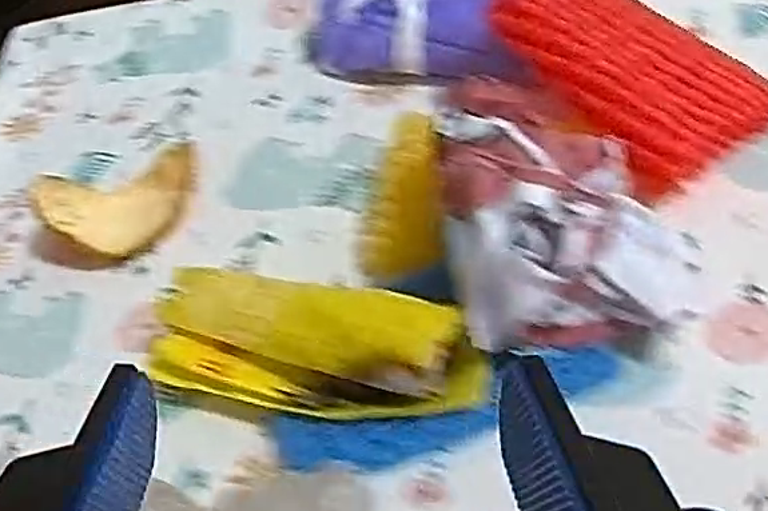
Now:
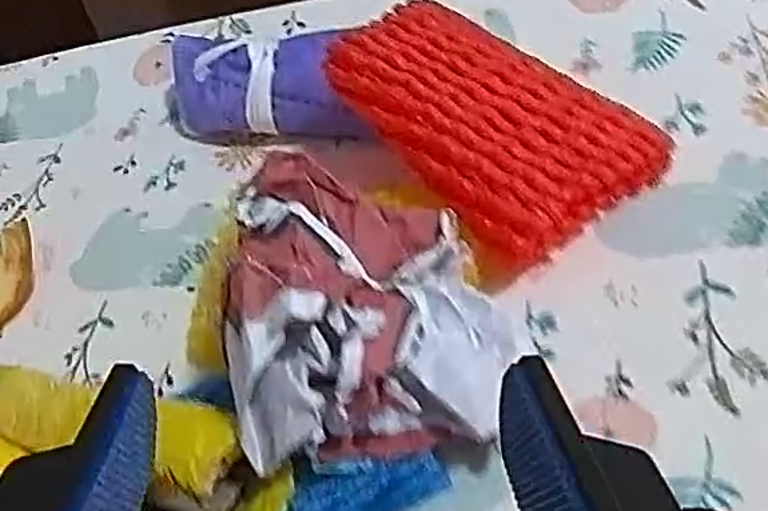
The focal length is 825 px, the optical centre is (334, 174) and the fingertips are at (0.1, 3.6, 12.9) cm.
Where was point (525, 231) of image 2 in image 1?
[676, 160]
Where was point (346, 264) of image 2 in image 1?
[550, 171]
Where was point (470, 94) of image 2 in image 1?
[620, 42]
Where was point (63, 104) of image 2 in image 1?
[194, 43]
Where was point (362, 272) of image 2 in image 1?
[566, 178]
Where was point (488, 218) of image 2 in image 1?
[643, 148]
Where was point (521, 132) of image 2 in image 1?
[664, 78]
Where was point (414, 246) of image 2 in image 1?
[586, 166]
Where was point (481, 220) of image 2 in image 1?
[637, 150]
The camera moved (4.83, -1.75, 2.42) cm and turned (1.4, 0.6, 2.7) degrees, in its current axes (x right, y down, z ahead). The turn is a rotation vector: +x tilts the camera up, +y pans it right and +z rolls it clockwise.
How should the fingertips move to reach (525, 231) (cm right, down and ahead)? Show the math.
Same point in image 1: (676, 160)
Lens distortion: too large to triangulate
Estimated depth ≈ 20.3 cm
Right of the camera = (x - centre x) * depth / focal length = (525 - 334) * 20.3 / 825 = 4.7 cm
Down from the camera = (y - centre y) * depth / focal length = (231 - 174) * 20.3 / 825 = 1.4 cm
From the fingertips = (right, down, depth) - fingertips = (4.7, 1.4, 20.3) - (0.1, 3.6, 12.9) = (4.6, -2.2, 7.4) cm
Would closing now pinch that exact spot? no
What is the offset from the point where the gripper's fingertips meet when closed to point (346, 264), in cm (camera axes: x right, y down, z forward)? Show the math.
Same point in image 1: (550, 171)
Lens distortion: small
Corrected for the turn = (550, 171) rotated by (-1.4, -0.6, -2.7) degrees = (541, 181)
Disparity in x = 541 - 346 = 195 px
Pixels from centre = 541 - 334 = 207 px
Depth = (focal length * move right - pixels from centre * move ahead) / disparity = (825 * 4.83 - 207 * 2.42) / 195 = (3984.75 - 500.94) / 195 = 3483.81 / 195 = 17.9 cm
Right of the camera = (x - centre x) * depth / focal length = (346 - 334) * 17.9 / 825 = 0.3 cm
Down from the camera = (y - centre y) * depth / focal length = (264 - 174) * 17.9 / 825 = 2.0 cm
From the fingertips = (right, down, depth) - fingertips = (0.3, 2.0, 17.9) - (0.1, 3.6, 12.9) = (0.2, -1.6, 5.0) cm
Would closing now pinch that exact spot? no
